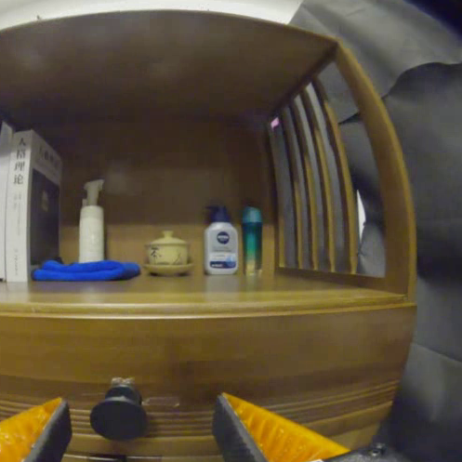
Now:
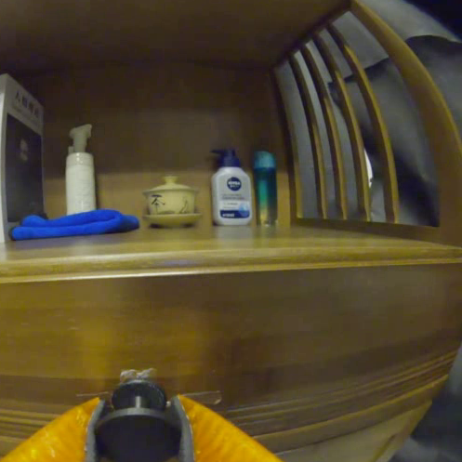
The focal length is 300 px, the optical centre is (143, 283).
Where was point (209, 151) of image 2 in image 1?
[204, 206]
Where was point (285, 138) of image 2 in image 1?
[272, 191]
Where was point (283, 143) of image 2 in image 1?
[270, 196]
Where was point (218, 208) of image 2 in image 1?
[209, 259]
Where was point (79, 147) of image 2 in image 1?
[92, 200]
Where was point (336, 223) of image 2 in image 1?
[307, 273]
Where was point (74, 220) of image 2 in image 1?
[86, 268]
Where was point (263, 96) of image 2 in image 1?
[256, 152]
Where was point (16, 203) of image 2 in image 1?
[37, 248]
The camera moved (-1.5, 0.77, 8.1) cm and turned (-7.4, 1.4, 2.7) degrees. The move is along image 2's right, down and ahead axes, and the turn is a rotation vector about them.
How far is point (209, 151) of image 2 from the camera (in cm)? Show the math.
Match in image 1: (204, 206)
Lens distortion: too large to triangulate
Estimated depth: about 43.4 cm
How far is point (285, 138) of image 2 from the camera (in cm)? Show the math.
Match in image 1: (272, 191)
Lens distortion: too large to triangulate
Estimated depth: about 41.0 cm
